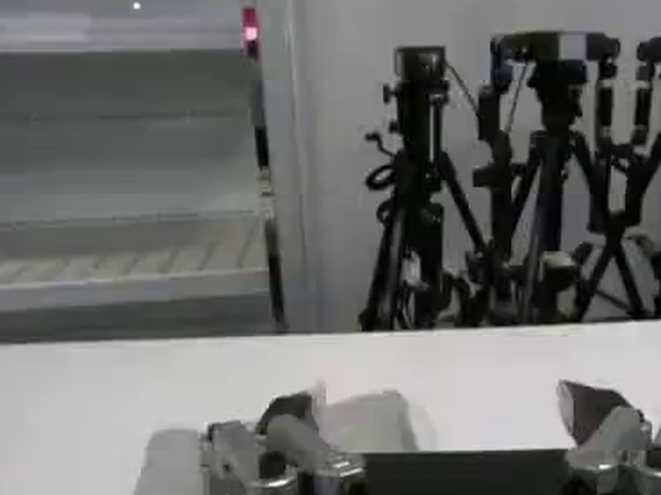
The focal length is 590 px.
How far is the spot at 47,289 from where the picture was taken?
The depth is 0.96 metres.

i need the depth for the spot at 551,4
That's 1.40 metres.

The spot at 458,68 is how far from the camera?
1.43 metres.

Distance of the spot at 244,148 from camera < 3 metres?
Yes.

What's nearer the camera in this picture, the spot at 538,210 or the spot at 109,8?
Closer: the spot at 538,210

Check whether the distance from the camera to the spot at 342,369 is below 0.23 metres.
No.

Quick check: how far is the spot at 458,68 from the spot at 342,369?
1.12 metres

